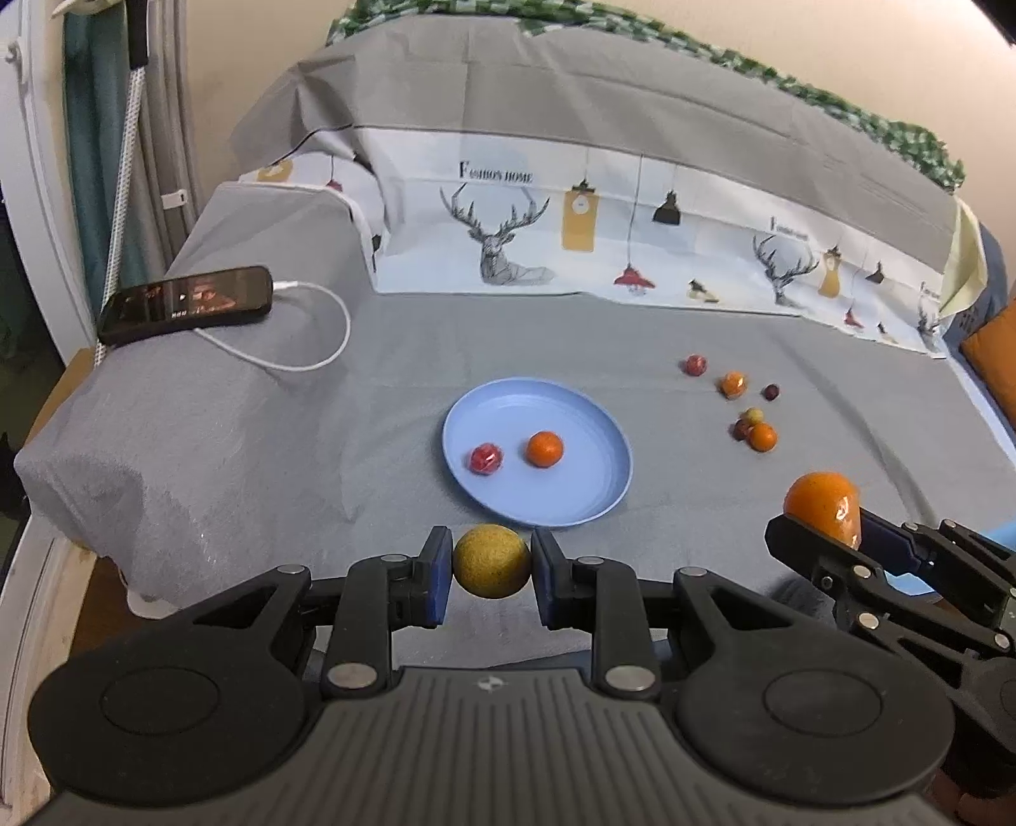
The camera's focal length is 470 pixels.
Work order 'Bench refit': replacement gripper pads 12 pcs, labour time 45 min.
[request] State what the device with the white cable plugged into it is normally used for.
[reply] Making calls and viewing media
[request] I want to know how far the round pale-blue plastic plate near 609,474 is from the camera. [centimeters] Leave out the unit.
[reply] 48.4
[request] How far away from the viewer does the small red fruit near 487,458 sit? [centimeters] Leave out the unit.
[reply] 45.7
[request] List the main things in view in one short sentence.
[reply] A blue plate, several round fruits, a phone with a white cable, two black grippers and a grey cover printed with deer and lamps are in view.
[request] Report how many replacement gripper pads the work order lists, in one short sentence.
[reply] The work order lists 12 pcs of replacement gripper pads.
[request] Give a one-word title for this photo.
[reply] Sorting
